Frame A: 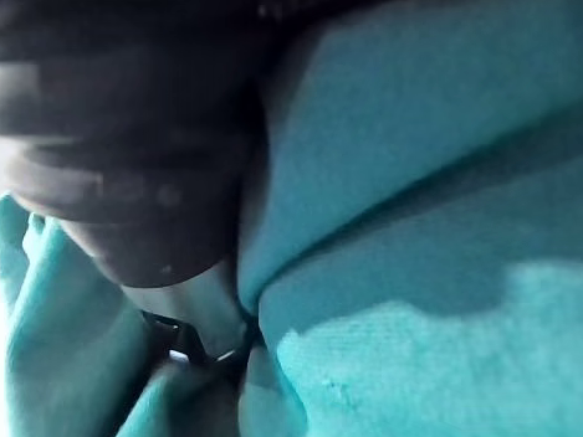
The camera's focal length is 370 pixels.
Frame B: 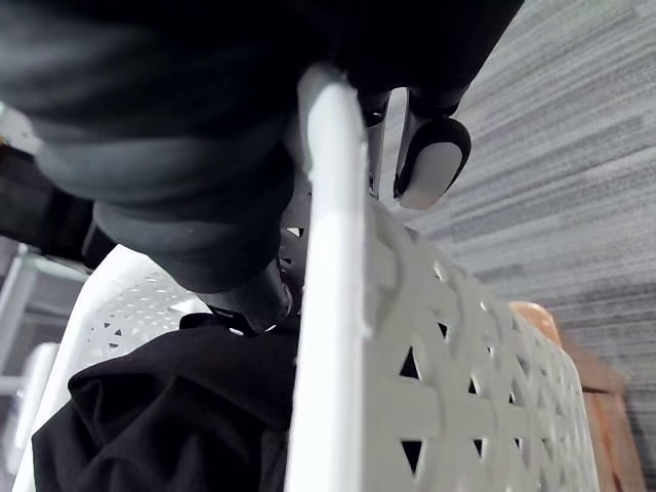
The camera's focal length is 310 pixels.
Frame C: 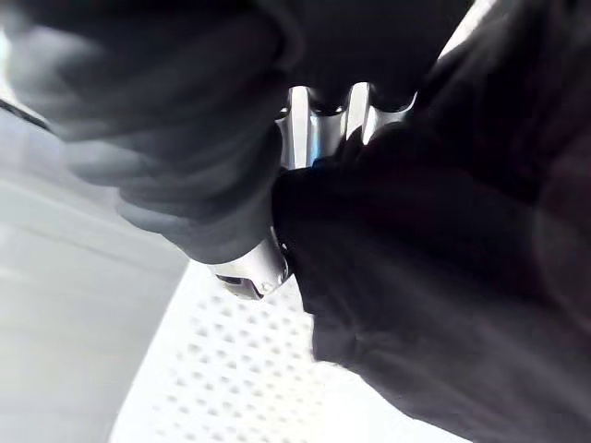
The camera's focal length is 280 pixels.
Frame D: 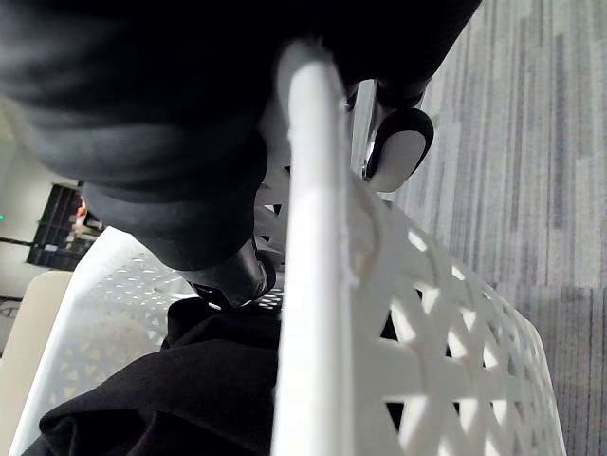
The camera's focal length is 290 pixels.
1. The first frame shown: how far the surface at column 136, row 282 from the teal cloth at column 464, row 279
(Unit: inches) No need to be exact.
2
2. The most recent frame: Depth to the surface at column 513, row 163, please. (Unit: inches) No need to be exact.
24
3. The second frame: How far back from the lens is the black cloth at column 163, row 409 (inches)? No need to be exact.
5
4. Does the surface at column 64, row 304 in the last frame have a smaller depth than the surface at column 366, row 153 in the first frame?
No.
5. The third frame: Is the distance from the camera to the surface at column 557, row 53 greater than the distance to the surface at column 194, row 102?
Yes.
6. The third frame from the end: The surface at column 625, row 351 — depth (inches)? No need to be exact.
16
